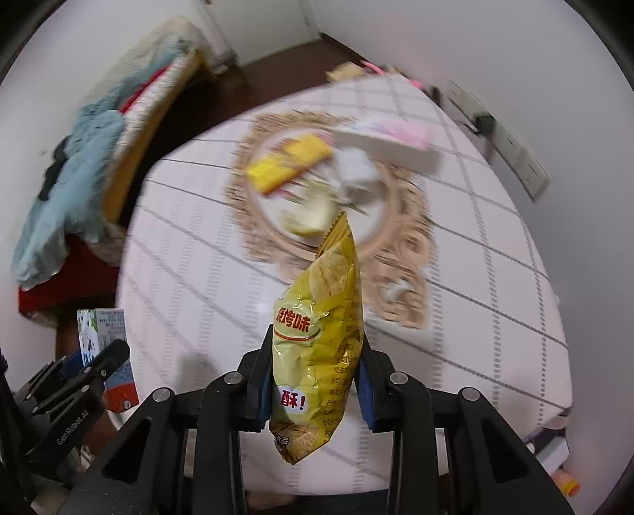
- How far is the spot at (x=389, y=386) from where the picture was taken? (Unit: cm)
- In this image, the depth of the spot at (x=389, y=386) is roughly 7.2 cm.
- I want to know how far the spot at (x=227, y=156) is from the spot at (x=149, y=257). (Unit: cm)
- The spot at (x=149, y=257) lies at a distance from the spot at (x=227, y=156) of about 20.0 cm.
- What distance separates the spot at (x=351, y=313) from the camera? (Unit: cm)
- From the lens, the spot at (x=351, y=313) is about 8.7 cm away.
